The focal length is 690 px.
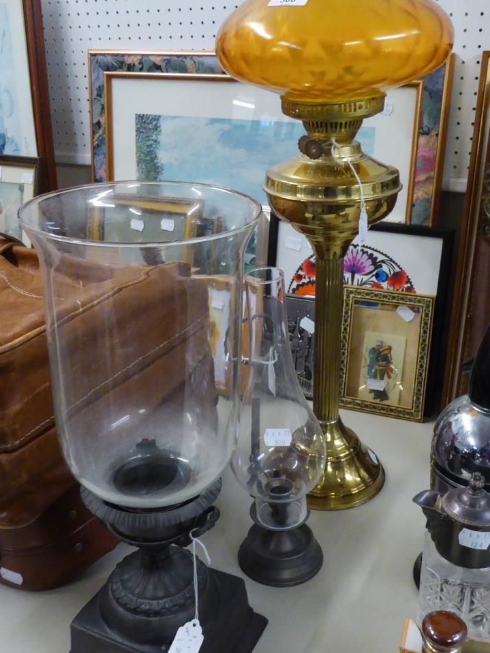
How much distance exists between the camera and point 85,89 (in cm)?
127

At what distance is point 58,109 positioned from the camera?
1.32 m

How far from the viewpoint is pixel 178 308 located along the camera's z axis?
0.66 m

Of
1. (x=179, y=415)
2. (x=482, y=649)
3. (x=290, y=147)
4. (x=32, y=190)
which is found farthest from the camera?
(x=32, y=190)

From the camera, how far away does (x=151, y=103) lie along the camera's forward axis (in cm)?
117

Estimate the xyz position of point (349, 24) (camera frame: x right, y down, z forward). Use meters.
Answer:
(0.10, -0.29, 0.66)

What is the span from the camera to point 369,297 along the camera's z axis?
1053 mm

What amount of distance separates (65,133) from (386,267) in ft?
2.25

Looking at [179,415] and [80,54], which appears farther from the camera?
[80,54]

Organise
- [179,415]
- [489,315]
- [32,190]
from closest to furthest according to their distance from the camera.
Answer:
[179,415]
[489,315]
[32,190]

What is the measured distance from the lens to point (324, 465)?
841 mm

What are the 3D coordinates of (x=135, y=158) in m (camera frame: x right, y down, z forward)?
(-0.19, -0.30, 1.22)

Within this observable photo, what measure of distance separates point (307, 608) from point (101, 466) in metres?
0.28

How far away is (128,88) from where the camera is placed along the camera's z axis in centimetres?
119

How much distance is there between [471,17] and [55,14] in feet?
2.39

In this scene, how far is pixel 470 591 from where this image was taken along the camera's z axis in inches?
25.9

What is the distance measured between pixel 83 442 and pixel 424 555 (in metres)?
0.36

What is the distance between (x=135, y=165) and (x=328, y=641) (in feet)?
2.76

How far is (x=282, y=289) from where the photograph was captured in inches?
30.3

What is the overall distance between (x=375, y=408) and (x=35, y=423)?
0.57 metres

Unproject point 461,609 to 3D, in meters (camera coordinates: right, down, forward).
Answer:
(0.21, 0.27, 0.67)

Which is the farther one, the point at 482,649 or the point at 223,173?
the point at 223,173

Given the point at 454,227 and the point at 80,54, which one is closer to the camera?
the point at 454,227
